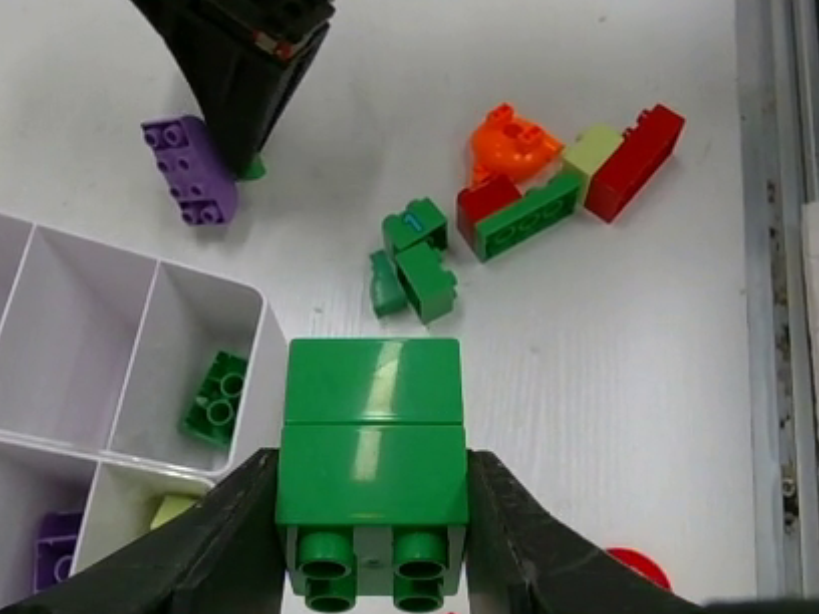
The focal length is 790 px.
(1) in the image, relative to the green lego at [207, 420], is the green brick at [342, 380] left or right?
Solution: right
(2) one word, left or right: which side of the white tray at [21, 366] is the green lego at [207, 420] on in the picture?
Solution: right
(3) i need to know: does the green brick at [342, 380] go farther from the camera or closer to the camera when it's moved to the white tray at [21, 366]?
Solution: farther
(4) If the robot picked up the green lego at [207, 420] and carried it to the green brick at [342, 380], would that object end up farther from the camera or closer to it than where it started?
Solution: closer
